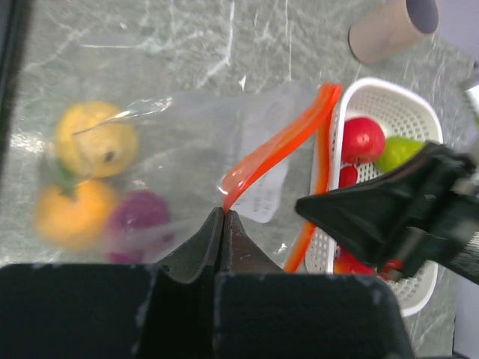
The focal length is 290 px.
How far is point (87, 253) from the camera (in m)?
0.347
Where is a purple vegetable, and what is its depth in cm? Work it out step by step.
Location: (135, 235)
Opposite edges: (106, 226), (161, 226)
Span in pixels = 161 - 106 = 55 px
Actual span ≈ 6.6 cm
Depth = focal length × actual span / span in pixels = 290 × 6.6 / 55 = 34.8 cm
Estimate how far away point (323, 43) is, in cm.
51.3
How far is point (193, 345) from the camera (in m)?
0.063
